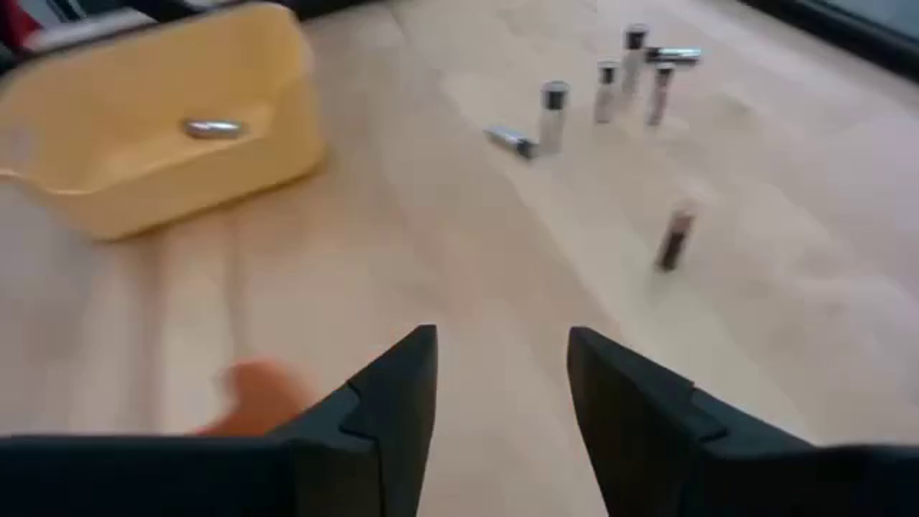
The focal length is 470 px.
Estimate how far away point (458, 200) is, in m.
0.312
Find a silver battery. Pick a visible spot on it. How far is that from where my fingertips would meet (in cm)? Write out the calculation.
Where the fingertips would meet: pixel (507, 337), depth ~ 10.9 cm
Silver battery: pixel (556, 88), depth ~ 29.6 cm
Ahead = object depth - fingertip depth = 29.6 - 10.9 = 18.7 cm
Right of the fingertips ~ 5.0 cm
Down from the fingertips ~ -12.7 cm
Distance = sqrt(ahead**2 + right**2 + down**2) = sqrt(18.7**2 + 5.0**2 + (-12.7)**2) = 23.2 cm
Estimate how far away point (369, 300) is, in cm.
26.7
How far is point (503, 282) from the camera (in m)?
0.265
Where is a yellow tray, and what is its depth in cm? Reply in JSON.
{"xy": [101, 150], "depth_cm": 37.6}
